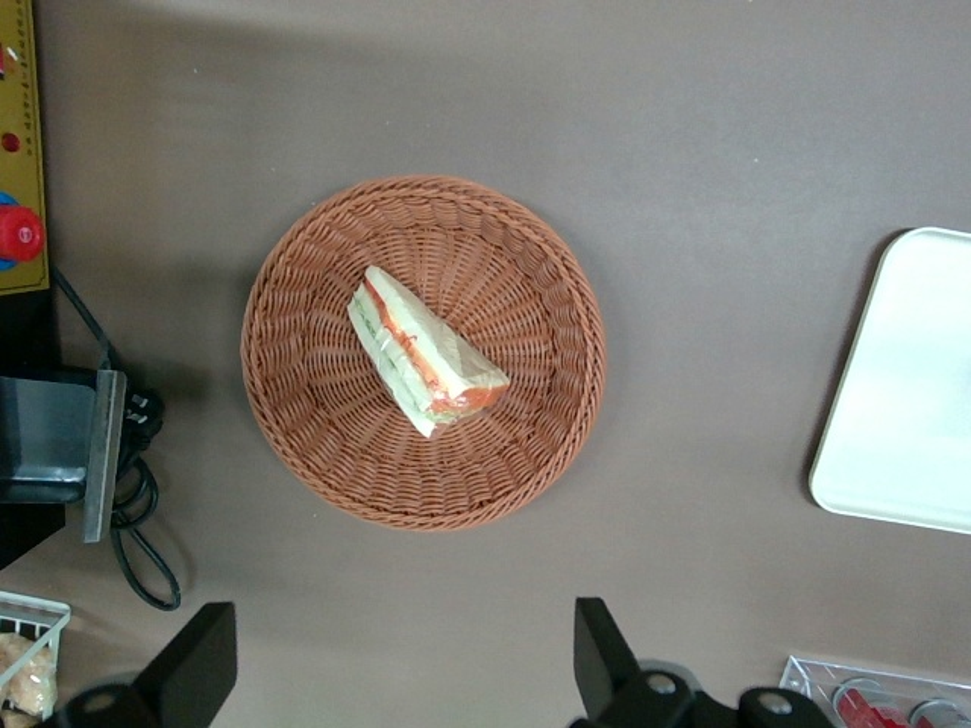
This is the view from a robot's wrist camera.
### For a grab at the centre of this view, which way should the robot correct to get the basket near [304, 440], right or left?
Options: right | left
left

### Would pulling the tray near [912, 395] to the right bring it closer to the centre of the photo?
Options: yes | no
no

